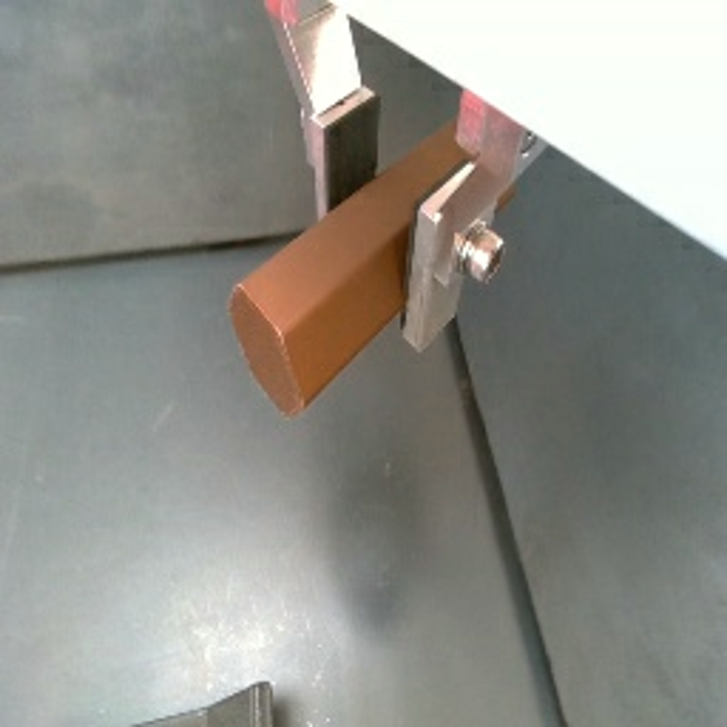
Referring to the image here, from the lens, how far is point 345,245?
5.03 inches

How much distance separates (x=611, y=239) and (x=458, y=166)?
4.51 inches

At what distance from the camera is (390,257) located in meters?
0.132

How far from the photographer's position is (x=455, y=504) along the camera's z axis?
23.4 centimetres

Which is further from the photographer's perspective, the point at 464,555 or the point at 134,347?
the point at 134,347

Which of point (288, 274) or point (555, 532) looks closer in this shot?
point (288, 274)

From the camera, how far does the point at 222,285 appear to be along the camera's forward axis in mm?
289

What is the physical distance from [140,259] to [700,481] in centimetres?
31.7

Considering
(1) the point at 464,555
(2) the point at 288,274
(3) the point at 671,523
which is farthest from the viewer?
(1) the point at 464,555

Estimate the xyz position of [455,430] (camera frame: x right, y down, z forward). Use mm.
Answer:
(57, 27, 252)

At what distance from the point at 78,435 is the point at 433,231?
0.731ft

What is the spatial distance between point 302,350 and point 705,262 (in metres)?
0.179

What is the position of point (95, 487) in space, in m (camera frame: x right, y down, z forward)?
(-0.137, 0.047, 0.232)

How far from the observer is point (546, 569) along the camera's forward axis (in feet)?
0.665

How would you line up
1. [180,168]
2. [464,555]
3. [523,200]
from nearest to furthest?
1. [464,555]
2. [523,200]
3. [180,168]

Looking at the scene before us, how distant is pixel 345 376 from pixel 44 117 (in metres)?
0.218

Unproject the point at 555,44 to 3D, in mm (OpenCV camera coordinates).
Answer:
(30, -36, 65)

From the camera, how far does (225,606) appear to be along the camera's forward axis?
21.0cm

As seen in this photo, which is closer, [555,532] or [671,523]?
[671,523]

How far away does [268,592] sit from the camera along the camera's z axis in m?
0.213

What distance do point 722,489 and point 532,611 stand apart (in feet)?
0.291

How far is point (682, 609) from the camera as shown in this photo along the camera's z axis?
0.167 meters

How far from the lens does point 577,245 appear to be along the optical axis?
0.746 ft
